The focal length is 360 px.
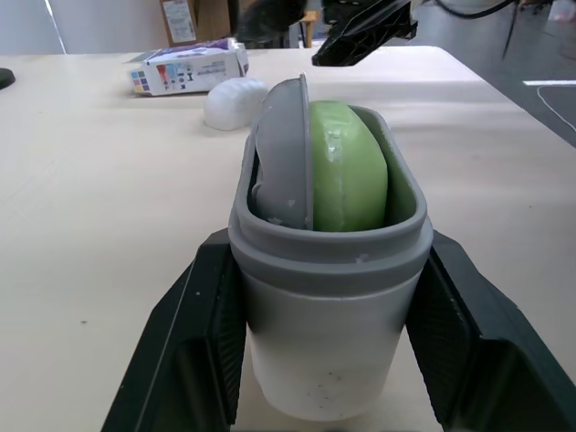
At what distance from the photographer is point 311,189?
69 millimetres

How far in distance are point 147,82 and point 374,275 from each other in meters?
0.371

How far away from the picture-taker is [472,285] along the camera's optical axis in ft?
0.212

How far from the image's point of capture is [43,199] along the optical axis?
0.758 feet

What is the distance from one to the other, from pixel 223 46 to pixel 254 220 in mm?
377

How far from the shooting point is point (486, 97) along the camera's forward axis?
0.365m

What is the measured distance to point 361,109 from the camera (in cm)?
9.4

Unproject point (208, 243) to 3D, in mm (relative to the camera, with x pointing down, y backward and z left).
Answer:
(6, -78, 17)

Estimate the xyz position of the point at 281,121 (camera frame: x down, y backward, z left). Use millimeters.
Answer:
(-20, -75, 1)

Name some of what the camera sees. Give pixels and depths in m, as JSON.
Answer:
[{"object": "soap case", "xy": [325, 315], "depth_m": 0.068}, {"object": "green soap bar", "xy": [348, 169], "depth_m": 0.071}, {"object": "grey panel", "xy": [284, 154], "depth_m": 0.071}]

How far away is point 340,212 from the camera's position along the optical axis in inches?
2.84

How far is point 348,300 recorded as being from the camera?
0.065m

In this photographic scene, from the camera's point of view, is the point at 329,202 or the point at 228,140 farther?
the point at 228,140

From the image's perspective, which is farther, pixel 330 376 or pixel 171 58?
pixel 171 58

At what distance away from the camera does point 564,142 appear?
10.70 inches

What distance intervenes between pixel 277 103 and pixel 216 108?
0.773ft

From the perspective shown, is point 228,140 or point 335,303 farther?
point 228,140
